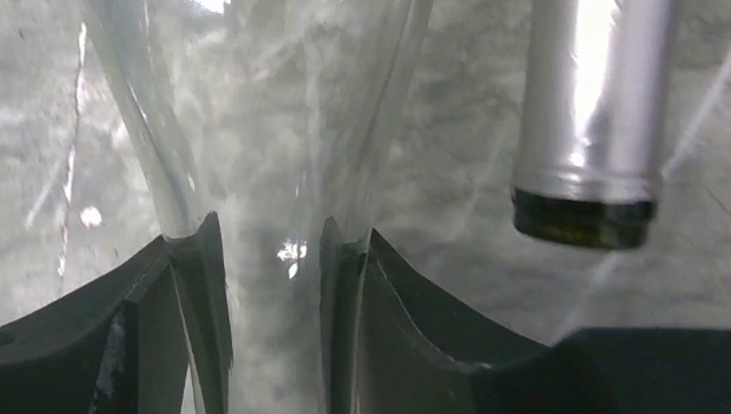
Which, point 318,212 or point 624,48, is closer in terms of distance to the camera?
point 624,48

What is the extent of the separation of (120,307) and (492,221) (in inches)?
4.42

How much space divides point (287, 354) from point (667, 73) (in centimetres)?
12.5

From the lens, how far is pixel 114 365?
8.2 cm

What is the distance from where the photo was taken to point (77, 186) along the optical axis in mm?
175

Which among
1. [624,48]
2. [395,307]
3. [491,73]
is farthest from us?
[491,73]

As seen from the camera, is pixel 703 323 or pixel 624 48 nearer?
pixel 624 48

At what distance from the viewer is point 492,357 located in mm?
72

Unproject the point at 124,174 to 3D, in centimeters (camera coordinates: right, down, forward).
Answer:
(-7.6, -1.0, 17.4)

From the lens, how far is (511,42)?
0.167 meters

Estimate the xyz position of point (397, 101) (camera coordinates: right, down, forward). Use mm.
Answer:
(9, -31, 169)

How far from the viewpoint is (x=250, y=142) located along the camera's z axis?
173mm

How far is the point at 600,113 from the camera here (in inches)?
4.76

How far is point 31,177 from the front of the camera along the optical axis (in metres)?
0.176

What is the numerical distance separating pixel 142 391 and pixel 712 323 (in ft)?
0.495

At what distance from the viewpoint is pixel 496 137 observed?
6.66 inches

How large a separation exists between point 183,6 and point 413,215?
3.72 inches

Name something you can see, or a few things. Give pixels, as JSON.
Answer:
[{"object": "clear glass bottle", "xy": [254, 44]}]
